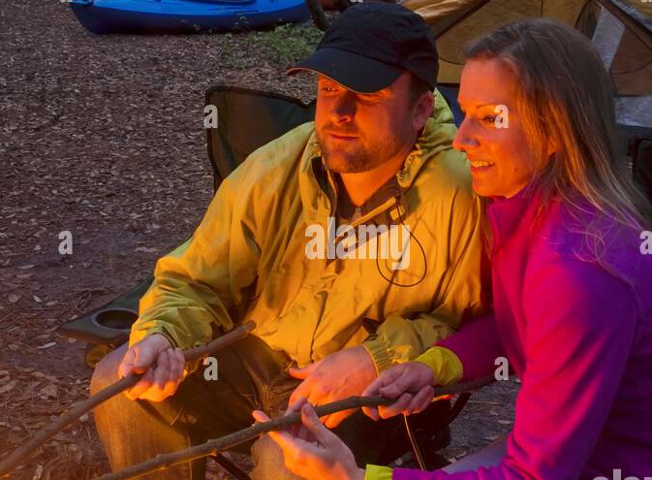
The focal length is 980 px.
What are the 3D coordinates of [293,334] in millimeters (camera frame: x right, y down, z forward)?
(-87, 249, 2589)

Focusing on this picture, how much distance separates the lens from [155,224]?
593 centimetres

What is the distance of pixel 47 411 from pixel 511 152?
2460 mm

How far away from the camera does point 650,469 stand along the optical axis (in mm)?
1908

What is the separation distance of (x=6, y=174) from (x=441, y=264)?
5.01 metres

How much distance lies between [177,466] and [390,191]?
2.88ft

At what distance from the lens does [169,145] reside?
25.0 ft

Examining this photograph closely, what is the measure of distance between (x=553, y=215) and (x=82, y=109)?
715cm

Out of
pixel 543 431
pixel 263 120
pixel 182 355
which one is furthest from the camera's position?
pixel 263 120

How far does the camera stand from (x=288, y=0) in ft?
41.7

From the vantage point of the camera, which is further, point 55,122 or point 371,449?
point 55,122

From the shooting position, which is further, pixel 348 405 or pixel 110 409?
pixel 110 409

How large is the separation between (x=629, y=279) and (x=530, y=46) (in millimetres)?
508

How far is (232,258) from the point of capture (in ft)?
8.45

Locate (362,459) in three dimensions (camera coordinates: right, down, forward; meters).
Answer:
(0.09, 0.55, 2.45)

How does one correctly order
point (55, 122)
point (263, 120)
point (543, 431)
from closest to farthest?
point (543, 431) → point (263, 120) → point (55, 122)

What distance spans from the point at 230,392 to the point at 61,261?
296cm

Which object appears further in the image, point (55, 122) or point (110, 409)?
point (55, 122)

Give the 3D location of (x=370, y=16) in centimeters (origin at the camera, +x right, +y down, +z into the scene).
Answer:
(11, -54, 241)

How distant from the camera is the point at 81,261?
210 inches

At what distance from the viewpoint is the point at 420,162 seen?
2467 mm

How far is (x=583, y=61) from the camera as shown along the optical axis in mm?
1954

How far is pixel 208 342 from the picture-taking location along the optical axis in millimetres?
2479
